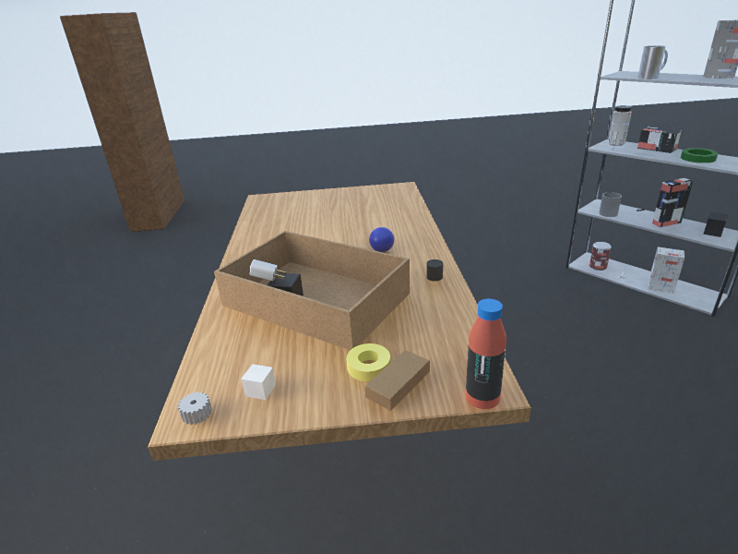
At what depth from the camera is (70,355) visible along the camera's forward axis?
1.829 m

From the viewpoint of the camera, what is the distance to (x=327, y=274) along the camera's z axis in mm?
1002

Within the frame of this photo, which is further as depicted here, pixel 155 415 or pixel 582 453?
pixel 155 415

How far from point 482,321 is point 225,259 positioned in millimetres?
687

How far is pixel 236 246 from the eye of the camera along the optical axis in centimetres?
115.7

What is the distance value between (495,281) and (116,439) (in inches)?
61.35

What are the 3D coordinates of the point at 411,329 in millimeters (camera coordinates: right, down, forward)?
(73, 89, 825)

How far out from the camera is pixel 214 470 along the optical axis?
4.377ft

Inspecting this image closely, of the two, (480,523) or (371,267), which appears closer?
(371,267)

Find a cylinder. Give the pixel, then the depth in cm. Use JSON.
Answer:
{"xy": [434, 270], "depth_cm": 94.8}

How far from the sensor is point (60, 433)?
1486 millimetres

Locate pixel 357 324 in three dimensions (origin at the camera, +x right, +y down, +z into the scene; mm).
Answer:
(-19, 76, 775)

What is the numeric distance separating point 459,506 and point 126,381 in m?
1.191

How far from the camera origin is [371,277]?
95.4 centimetres

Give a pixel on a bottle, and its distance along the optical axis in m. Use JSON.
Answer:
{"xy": [486, 356], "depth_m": 0.612}

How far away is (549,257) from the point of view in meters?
2.299

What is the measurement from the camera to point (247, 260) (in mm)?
949

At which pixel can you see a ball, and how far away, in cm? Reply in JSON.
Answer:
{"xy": [381, 239], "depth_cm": 104.8}

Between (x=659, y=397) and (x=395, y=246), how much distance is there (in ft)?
3.309

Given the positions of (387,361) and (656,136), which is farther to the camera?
(656,136)
